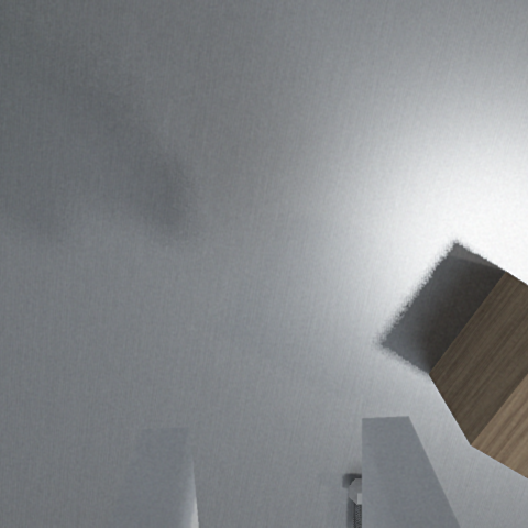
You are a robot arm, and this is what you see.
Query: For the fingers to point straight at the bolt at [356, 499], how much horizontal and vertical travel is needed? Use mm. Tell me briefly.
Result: Translate 34mm right and 83mm down.
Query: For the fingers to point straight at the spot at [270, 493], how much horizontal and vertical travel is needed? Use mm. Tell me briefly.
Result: Translate 0mm left and 86mm down.
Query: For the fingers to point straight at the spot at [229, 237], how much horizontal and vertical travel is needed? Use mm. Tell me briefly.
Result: Translate 14mm left and 21mm up.
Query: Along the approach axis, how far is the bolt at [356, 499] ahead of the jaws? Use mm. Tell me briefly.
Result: Approx. 103mm.
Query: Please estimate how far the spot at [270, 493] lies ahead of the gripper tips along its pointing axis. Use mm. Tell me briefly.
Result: Estimated 112mm.
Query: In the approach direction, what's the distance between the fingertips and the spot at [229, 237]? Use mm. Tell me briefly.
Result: I'd say 112mm.
